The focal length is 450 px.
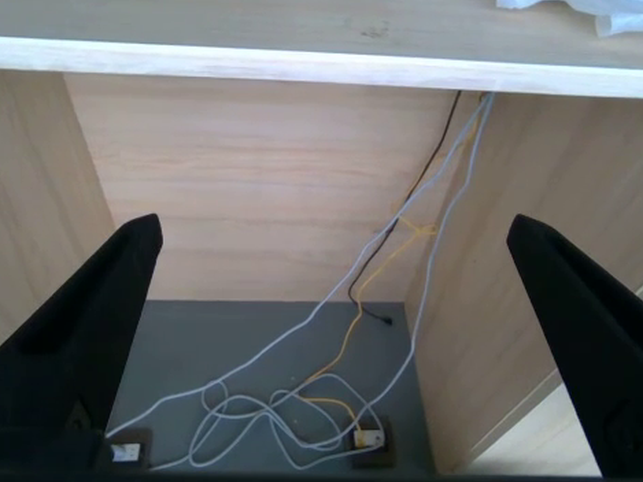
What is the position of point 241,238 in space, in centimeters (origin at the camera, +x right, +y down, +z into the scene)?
(-18.4, -0.3, 106.3)

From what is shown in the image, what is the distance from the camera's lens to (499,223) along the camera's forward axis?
30.57 inches

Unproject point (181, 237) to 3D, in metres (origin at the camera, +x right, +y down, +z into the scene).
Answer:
(-0.322, -0.007, 1.050)

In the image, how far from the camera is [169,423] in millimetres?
1021

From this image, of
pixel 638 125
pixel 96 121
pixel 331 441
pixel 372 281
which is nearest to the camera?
pixel 638 125

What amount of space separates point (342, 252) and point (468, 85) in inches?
34.30

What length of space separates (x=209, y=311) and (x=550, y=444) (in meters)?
0.817

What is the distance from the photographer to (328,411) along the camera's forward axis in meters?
1.067

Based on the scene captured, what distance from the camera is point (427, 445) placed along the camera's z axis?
1.045m

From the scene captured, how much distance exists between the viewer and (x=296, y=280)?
46.44 inches

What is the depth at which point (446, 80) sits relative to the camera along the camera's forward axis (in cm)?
24.3

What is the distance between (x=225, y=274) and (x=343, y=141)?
1.563 feet

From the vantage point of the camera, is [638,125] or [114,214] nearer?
[638,125]

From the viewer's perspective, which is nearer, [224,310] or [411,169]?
[411,169]

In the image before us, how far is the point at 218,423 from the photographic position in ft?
3.385

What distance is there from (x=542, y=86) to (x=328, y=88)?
1.936 feet

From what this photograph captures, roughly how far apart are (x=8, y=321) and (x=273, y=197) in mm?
529

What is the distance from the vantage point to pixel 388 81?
9.51 inches

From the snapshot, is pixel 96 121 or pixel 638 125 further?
pixel 96 121

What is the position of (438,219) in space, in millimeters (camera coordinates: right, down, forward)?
(257, -46, 1025)

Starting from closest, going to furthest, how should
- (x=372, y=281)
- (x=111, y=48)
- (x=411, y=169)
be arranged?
1. (x=111, y=48)
2. (x=411, y=169)
3. (x=372, y=281)

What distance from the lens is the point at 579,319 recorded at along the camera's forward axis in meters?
0.100

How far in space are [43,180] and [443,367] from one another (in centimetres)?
83.8
